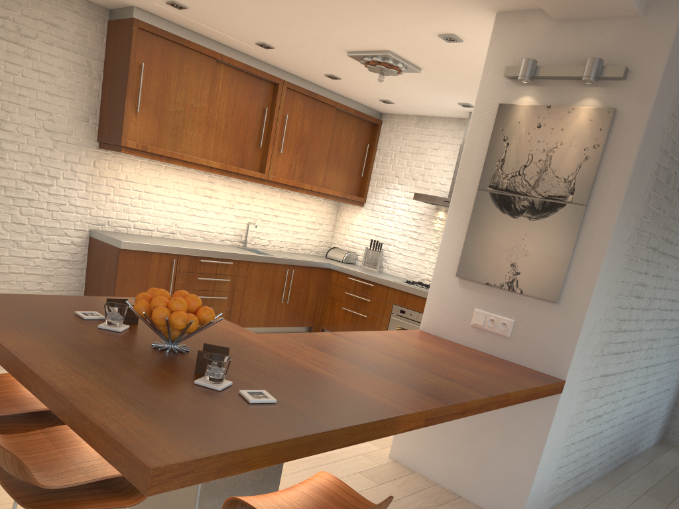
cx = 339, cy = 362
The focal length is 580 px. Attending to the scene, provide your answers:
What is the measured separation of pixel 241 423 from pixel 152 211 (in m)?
4.84

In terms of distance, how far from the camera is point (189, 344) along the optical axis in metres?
2.35

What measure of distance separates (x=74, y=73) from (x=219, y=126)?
4.36 ft

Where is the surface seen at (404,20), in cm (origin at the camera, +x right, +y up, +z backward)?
(42, 223, -377)

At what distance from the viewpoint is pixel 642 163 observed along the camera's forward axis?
116 inches

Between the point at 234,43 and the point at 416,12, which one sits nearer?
the point at 416,12

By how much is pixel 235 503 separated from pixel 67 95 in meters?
4.67

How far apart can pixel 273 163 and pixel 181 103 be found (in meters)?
1.21

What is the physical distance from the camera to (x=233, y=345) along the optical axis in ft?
8.10

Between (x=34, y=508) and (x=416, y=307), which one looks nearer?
(x=34, y=508)

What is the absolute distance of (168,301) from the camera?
2.14m

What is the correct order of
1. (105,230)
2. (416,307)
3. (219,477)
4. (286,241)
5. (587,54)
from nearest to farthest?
1. (219,477)
2. (587,54)
3. (105,230)
4. (416,307)
5. (286,241)

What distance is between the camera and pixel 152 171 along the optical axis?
576 cm

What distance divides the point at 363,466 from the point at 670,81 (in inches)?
107

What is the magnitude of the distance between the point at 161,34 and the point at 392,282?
3.25m

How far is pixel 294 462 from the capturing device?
362 centimetres

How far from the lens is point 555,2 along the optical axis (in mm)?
2860

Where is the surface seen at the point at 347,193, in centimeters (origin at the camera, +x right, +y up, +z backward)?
(10, 213, -730)

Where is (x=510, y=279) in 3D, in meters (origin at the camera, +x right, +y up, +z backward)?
(0.98, 0.48, -3.31)

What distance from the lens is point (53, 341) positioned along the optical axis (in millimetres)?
2034

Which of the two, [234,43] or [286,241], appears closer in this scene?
[234,43]

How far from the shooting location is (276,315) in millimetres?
6778

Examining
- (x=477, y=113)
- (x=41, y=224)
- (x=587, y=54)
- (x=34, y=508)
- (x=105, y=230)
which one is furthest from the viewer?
(x=105, y=230)
